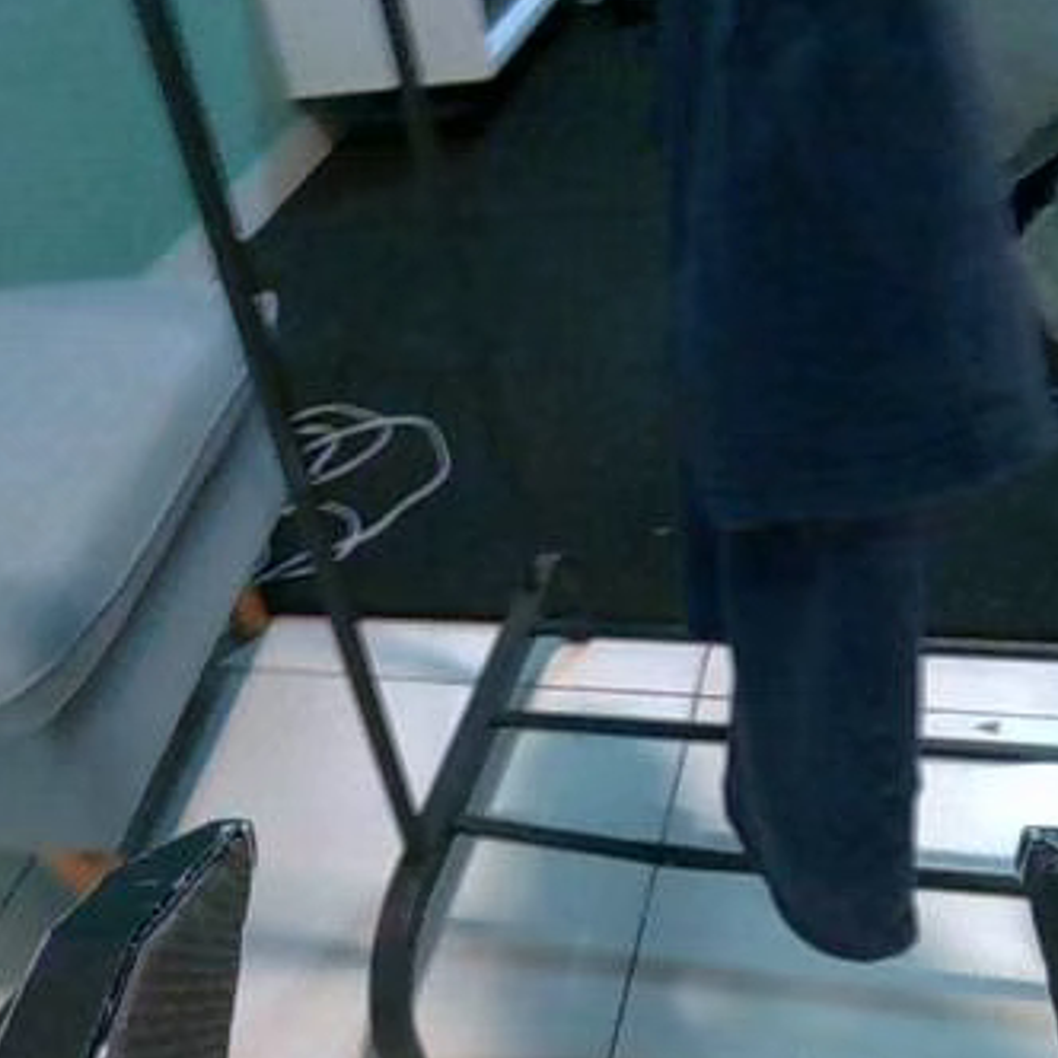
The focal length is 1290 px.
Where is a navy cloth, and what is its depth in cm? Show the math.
Location: (893, 419)
Opposite edges: (685, 459), (1054, 440)
Apparent size = √((1054 − 685)² + (459 − 440)²) = 369 px
Physical size ≈ 11.6 cm
Distance = focal length × physical size / apparent size = 1290 × 11.6 / 369 = 40.6 cm
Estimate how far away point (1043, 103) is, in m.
0.449
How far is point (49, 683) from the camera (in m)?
0.818
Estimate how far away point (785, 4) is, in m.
0.339
